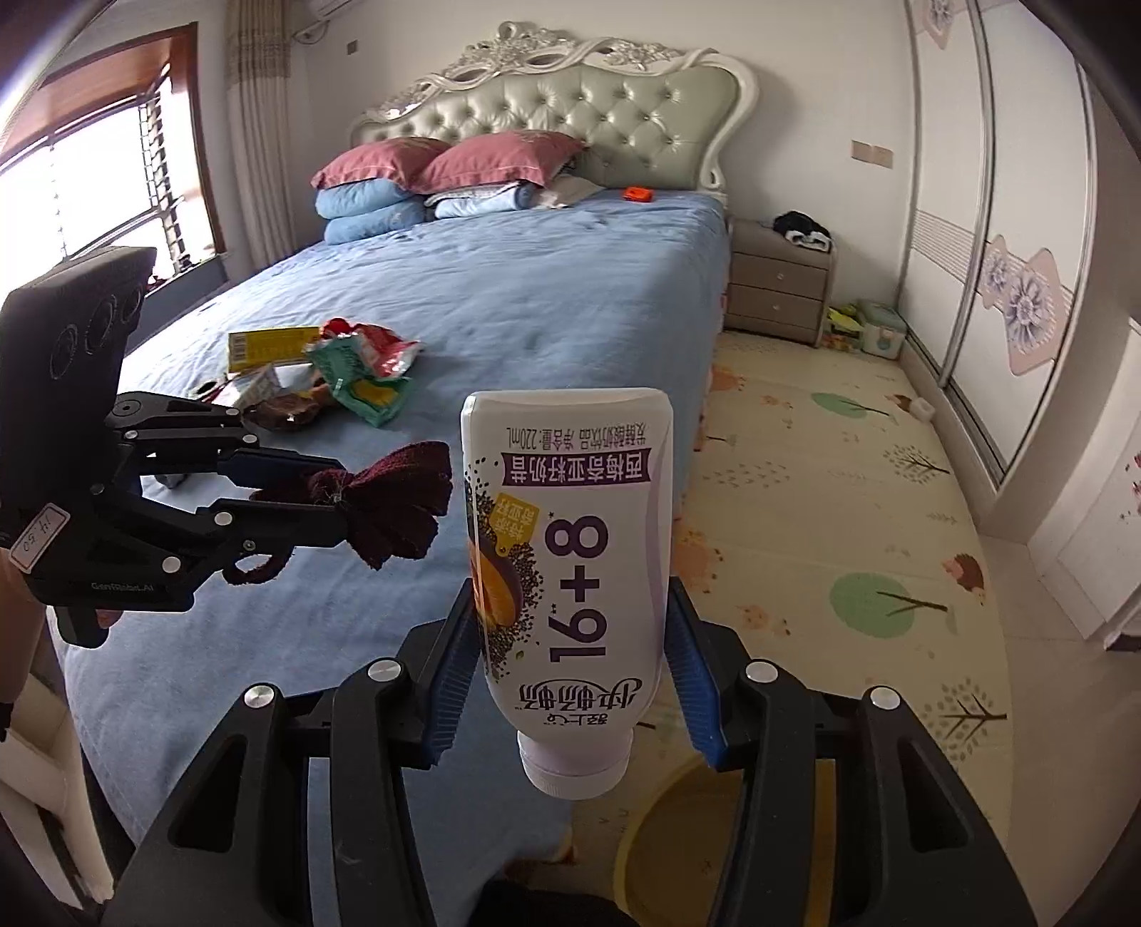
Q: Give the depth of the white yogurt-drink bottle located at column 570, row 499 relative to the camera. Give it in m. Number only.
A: 0.093
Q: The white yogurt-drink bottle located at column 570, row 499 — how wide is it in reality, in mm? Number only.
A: 47
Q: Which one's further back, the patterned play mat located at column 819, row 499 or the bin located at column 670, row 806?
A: patterned play mat
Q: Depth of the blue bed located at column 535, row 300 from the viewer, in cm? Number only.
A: 54.6
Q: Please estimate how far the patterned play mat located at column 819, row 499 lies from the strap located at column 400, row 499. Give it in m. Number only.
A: 1.017
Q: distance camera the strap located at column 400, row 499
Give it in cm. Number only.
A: 16.1
